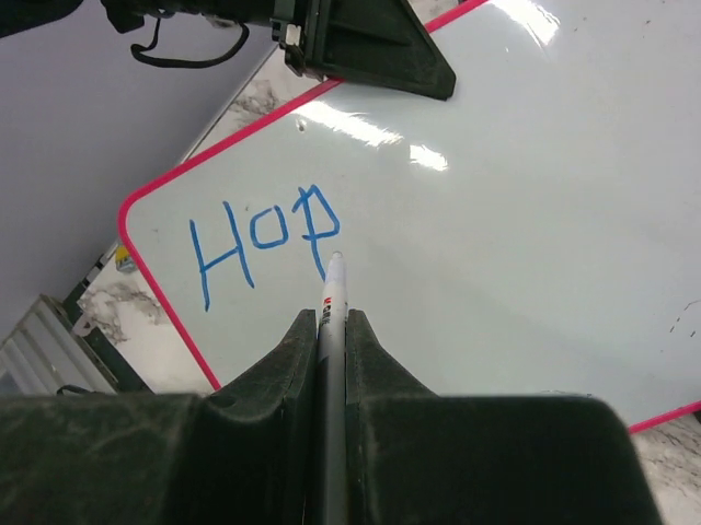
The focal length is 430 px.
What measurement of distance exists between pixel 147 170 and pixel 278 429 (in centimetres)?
64.8

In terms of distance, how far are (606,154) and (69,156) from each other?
1.892ft

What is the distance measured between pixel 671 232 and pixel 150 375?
0.496m

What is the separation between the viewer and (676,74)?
251mm

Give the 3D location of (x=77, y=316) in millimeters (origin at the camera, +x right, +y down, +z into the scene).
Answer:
(-371, 69, 571)

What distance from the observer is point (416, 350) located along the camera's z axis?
288mm

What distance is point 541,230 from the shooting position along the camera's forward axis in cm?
27.2

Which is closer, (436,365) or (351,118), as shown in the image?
(351,118)

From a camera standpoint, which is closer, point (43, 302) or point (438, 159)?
point (438, 159)

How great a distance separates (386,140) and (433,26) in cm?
7.0

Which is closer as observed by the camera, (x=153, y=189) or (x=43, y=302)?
(x=153, y=189)

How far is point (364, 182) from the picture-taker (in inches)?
10.69

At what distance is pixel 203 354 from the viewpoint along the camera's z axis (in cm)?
30.3

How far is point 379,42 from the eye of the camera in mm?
240

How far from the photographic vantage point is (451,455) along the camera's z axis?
31 mm

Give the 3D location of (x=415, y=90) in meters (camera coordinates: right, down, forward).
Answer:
(0.037, -0.103, 0.252)

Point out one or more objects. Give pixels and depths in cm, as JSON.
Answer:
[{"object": "marker", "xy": [331, 293], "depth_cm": 15.4}]

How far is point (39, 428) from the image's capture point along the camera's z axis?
0.032 metres
